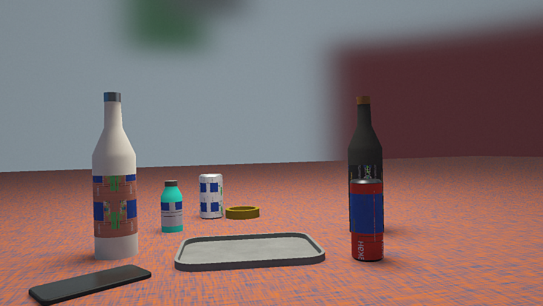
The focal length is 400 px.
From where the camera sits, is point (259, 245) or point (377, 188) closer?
point (377, 188)

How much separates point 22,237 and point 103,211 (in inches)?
14.56

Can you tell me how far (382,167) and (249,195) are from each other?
84.5cm

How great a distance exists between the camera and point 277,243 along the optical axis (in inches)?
30.80

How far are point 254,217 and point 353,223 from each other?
0.472 meters

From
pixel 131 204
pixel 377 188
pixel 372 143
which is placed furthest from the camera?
pixel 372 143

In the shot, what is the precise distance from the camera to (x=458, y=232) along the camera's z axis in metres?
0.852

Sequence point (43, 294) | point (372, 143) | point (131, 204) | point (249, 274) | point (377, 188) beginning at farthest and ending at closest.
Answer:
point (372, 143) → point (131, 204) → point (377, 188) → point (249, 274) → point (43, 294)

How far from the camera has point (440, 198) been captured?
1.395 meters

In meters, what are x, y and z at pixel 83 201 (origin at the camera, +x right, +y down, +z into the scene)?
(-0.742, 0.193, 1.569)

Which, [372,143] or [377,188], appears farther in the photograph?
[372,143]

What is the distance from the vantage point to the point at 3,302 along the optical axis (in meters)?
0.514

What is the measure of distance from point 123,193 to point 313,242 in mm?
358

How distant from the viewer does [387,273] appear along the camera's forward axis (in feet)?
1.943

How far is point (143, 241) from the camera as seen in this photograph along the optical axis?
841 millimetres

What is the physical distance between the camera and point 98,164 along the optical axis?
2.310ft

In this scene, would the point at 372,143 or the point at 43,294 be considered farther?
the point at 372,143

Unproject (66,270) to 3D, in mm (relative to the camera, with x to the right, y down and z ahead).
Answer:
(-336, 192, 649)

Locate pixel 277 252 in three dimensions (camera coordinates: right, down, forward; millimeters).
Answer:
(10, 180, 714)

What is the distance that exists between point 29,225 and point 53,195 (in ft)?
2.841

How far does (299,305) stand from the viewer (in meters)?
0.479

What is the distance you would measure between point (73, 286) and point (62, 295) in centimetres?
3.4

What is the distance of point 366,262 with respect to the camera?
25.61 inches
